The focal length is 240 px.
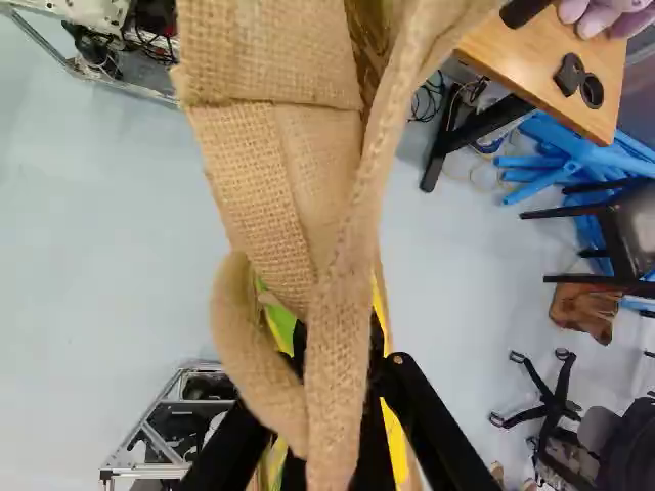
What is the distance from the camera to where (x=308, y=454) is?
8.4cm

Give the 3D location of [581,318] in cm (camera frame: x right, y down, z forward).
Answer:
(137.2, 34.9, 133.7)

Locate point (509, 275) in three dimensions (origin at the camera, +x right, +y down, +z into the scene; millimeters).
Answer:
(991, 112, 1397)

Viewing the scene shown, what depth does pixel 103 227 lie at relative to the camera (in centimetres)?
92.9

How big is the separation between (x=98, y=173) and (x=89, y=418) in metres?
0.973

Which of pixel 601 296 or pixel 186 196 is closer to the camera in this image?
pixel 186 196

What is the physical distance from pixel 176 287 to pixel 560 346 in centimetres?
217.9

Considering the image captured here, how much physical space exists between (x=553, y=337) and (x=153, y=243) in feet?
7.281

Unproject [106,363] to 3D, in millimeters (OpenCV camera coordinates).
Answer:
(-913, 428, 951)

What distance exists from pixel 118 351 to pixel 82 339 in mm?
136

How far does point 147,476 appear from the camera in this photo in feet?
1.486

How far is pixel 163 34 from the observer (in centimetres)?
59.6

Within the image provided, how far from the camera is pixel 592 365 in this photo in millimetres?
1591

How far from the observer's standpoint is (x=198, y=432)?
2.239 feet

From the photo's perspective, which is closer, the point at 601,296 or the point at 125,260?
the point at 125,260

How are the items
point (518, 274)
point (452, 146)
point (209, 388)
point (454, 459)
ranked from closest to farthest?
1. point (454, 459)
2. point (209, 388)
3. point (452, 146)
4. point (518, 274)

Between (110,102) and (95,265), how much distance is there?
630 mm

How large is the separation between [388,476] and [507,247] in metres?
1.623

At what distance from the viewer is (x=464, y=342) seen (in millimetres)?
1343

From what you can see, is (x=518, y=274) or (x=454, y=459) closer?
(x=454, y=459)

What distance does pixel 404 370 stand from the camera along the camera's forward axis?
0.386 feet

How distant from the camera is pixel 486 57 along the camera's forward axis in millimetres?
492

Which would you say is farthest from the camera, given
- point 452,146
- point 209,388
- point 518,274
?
point 518,274
